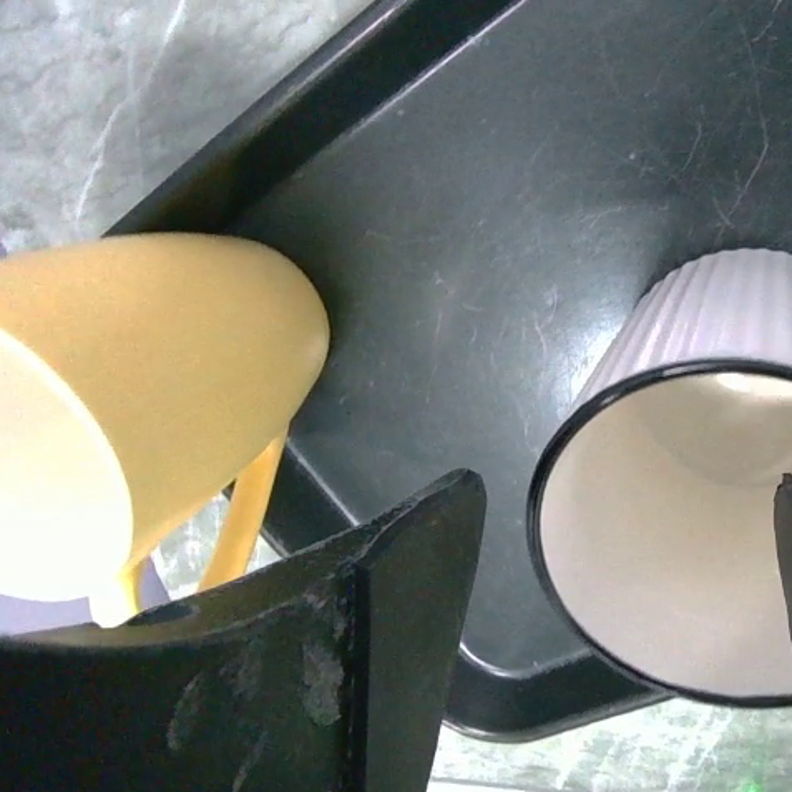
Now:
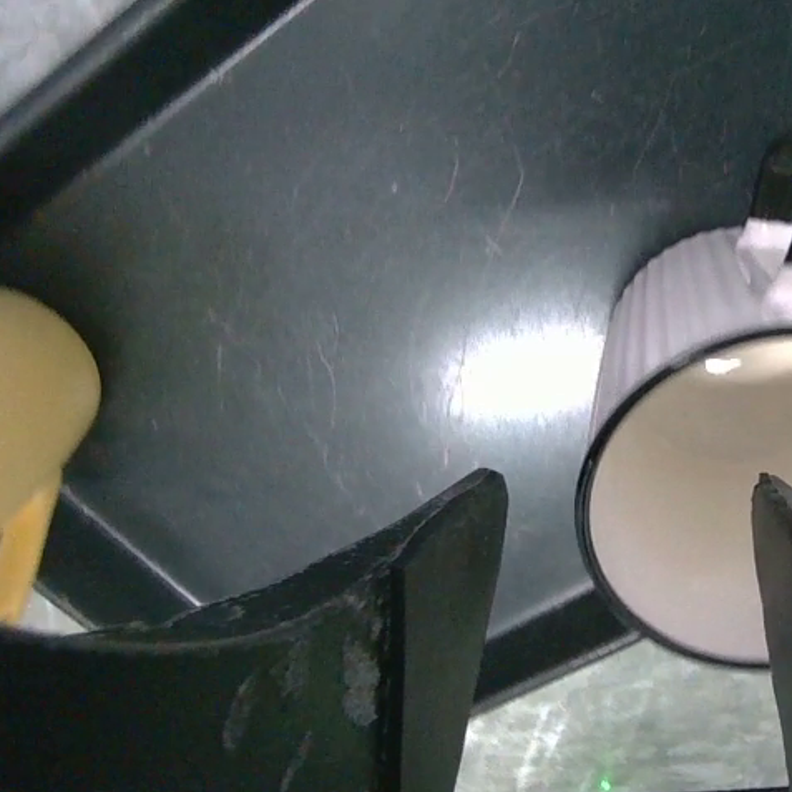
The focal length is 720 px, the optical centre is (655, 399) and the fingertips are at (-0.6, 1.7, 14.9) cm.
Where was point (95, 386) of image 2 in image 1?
[324, 343]
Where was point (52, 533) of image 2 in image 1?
[276, 482]
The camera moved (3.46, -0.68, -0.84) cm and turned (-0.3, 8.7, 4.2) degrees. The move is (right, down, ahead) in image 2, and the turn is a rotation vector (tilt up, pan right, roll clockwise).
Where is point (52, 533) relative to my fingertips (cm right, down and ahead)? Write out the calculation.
In image 1: (276, 482)
Lens distortion: too large to triangulate
Depth by eye ≈ 25.5 cm
Right of the camera ≈ -21.7 cm
Down from the camera ≈ 4.8 cm
From the fingertips = (right, down, depth) - fingertips = (-21.7, 4.8, 25.5) - (-0.6, 1.7, 14.9) = (-21.1, 3.1, 10.6) cm
Between the fingers? no
